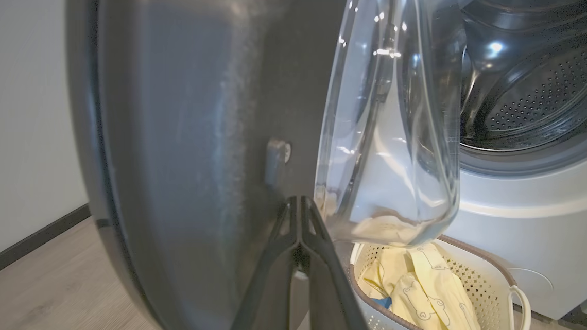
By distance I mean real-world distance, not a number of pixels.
Q: From the point at (x=552, y=153), how far is the point at (x=487, y=266)?
A: 9.8 in
Q: So how far away from us is the point at (x=39, y=307) in this picture?
A: 22.5 in
Q: Depth estimate for the point at (x=540, y=244), please.
A: 17.0 in
Q: does the camera sit more than 7 in from the point at (x=552, y=153)
A: yes
Q: The point at (x=42, y=177) is how far from the point at (x=460, y=233)?
A: 40.6 in
